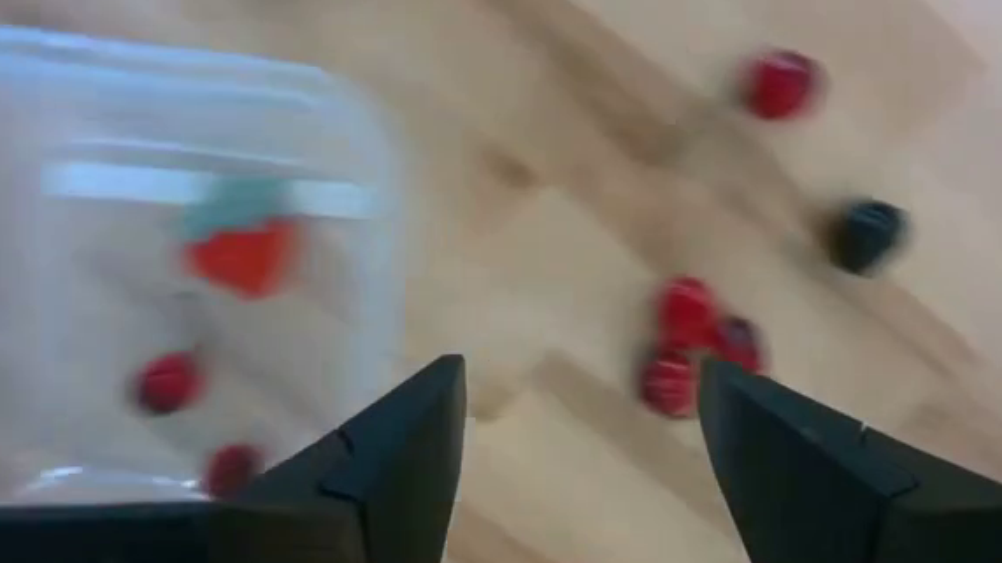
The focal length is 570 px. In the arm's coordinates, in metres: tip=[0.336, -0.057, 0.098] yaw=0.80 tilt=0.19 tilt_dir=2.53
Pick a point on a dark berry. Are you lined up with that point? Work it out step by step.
Dark berry: at (866, 232)
Spot straight below the gripper: (581, 283)
Offset right in the picture ≈ 0.105 m
Offset up in the picture ≈ 0.021 m
Picture right, in the arm's axes = (cos(yaw), sin(yaw)) = (cos(0.80), sin(0.80)) = (0.697, 0.717)
Picture up, in the arm's axes = (-sin(yaw), cos(yaw)) = (-0.717, 0.697)
Move = offset right * picture right + offset up * picture up = 0.105 * (0.697, 0.717) + 0.021 * (-0.717, 0.697) = (0.058, 0.090) m
Target = tip + move = (0.336, -0.057) + (0.058, 0.090) = (0.394, 0.033) m
Distance to move = sqrt(0.058^2 + 0.090^2) = 0.107 m
Lined up (within 0.02 m)? 0.107 >= 0.02, so no
